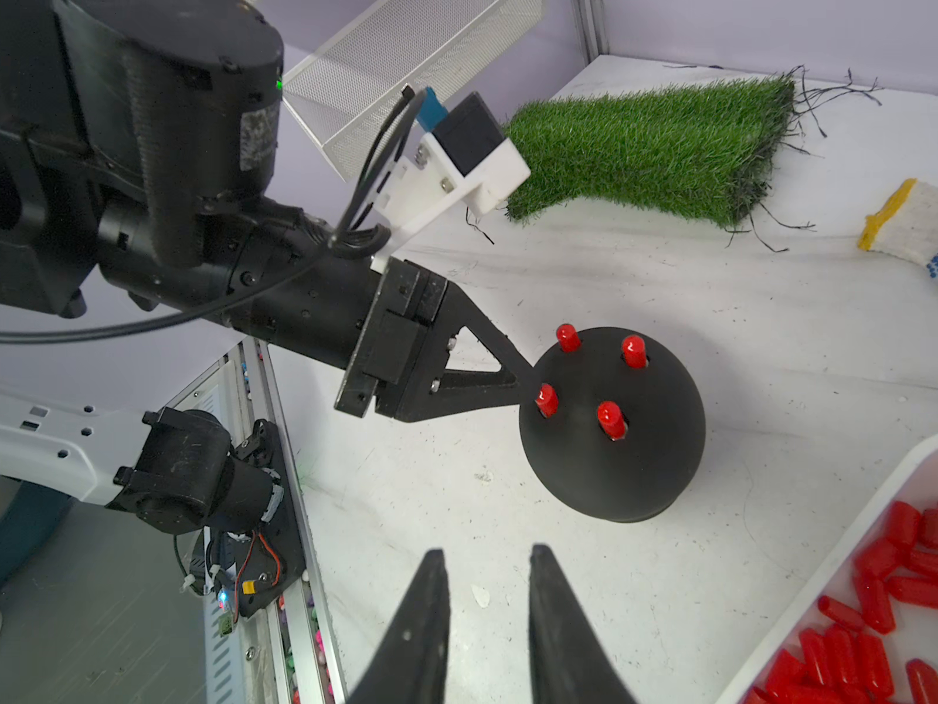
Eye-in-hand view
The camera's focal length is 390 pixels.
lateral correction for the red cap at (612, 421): right
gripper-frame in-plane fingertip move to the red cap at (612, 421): 0.066 metres right and 0.037 metres down
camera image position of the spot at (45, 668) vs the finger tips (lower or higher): lower
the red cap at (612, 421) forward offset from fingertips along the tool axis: 0.104 metres
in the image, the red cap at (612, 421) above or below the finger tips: above
